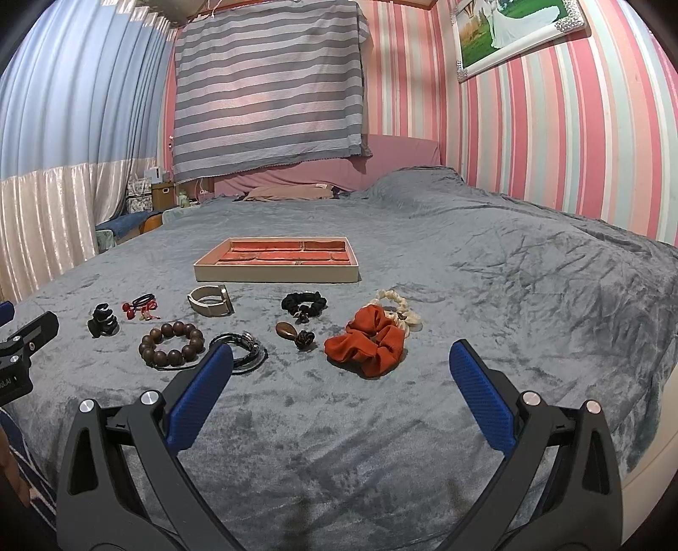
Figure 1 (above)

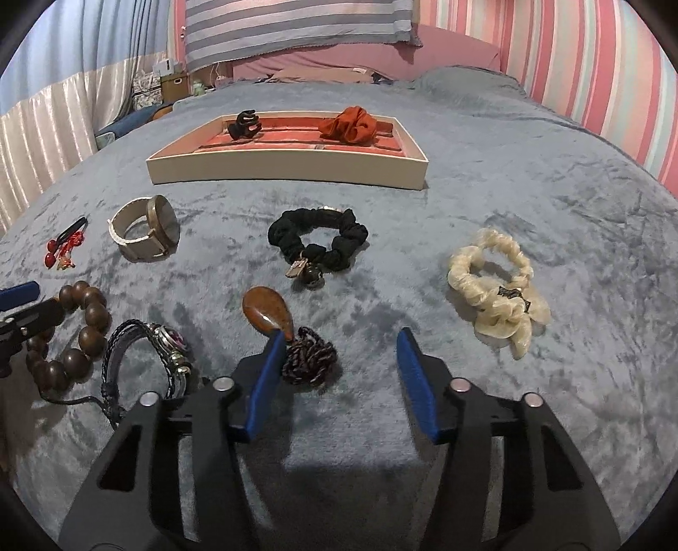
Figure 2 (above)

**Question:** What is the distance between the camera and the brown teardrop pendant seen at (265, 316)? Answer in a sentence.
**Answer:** Seen from the camera, the brown teardrop pendant seen at (265, 316) lies at a depth of 13.8 cm.

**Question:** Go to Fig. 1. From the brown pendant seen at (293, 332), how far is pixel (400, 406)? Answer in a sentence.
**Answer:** Between the brown pendant seen at (293, 332) and pixel (400, 406), the distance is 17.8 cm.

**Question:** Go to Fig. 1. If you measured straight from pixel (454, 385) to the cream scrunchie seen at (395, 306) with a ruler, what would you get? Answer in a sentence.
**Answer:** The cream scrunchie seen at (395, 306) lies at a distance from pixel (454, 385) of about 18.9 cm.

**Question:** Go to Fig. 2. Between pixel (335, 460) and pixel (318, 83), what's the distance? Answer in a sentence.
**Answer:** The Euclidean distance from pixel (335, 460) to pixel (318, 83) measures 150.5 cm.

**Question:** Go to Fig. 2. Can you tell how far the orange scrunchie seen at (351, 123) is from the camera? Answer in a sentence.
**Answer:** The z-distance from the camera to the orange scrunchie seen at (351, 123) is 34.0 cm.

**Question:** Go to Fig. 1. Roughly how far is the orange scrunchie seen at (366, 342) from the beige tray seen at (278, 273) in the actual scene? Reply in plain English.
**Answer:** Straight-line distance, the orange scrunchie seen at (366, 342) to the beige tray seen at (278, 273): 27.3 cm.

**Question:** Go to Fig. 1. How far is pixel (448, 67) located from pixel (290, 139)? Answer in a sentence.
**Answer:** The vector from pixel (448, 67) to pixel (290, 139) has a length of 156.1 cm.

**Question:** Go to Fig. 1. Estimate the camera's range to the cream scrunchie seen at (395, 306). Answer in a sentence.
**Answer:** The image puts the cream scrunchie seen at (395, 306) at a depth of 41.4 cm.

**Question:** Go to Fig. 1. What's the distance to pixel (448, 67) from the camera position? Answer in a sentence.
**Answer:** From where the picture was taken, pixel (448, 67) is about 162.0 cm away.

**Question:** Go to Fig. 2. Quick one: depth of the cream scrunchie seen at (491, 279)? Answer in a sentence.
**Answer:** The estimated depth of the cream scrunchie seen at (491, 279) from the camera is 17.0 cm.

